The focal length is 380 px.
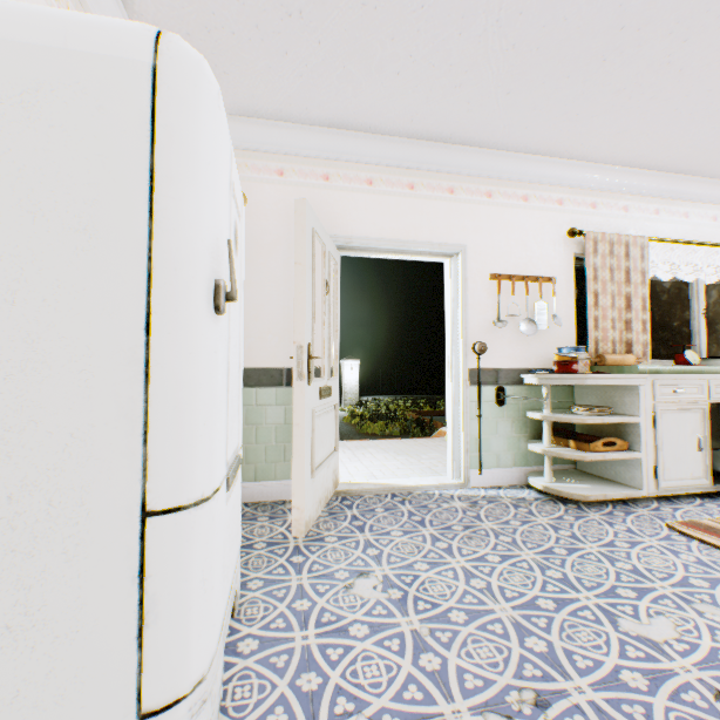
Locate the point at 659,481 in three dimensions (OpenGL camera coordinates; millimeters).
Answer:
(2458, -993, -3100)

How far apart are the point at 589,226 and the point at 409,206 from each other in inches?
77.7

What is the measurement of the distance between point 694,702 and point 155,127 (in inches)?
93.2

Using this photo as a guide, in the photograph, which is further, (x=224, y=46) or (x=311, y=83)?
(x=311, y=83)

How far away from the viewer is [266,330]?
3.21m

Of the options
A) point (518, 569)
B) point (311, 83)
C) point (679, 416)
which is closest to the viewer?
point (518, 569)

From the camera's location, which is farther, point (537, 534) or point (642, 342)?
point (642, 342)

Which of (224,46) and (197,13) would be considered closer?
(197,13)

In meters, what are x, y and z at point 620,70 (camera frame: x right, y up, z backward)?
(1.85, 2.05, -2.65)

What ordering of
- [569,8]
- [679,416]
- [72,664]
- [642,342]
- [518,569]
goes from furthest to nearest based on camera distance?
[642,342] > [679,416] > [569,8] > [518,569] > [72,664]

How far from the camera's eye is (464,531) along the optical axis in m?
2.54

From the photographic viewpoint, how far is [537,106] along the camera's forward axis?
2999 millimetres

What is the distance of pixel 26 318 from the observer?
88 centimetres

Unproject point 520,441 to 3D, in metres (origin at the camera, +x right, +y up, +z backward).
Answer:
(1.56, -0.79, -3.67)

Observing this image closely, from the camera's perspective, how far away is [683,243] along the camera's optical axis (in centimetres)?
405

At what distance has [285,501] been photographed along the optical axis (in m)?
3.14

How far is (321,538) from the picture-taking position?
2.43 metres

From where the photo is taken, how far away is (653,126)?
10.7ft

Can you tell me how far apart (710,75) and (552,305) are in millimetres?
1941

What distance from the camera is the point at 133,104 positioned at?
0.95 m

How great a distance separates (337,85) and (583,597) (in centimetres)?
354

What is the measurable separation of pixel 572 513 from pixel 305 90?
3.80 m

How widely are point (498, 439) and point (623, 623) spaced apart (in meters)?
2.06
